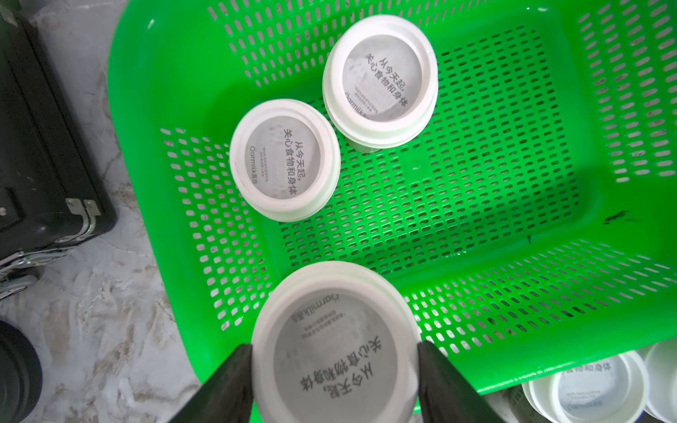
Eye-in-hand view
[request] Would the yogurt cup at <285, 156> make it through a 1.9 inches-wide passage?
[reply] no
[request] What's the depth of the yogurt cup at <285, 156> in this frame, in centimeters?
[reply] roughly 14.6 centimeters
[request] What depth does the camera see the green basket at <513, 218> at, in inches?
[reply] roughly 8.5 inches
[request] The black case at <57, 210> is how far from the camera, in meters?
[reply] roughly 0.186 meters
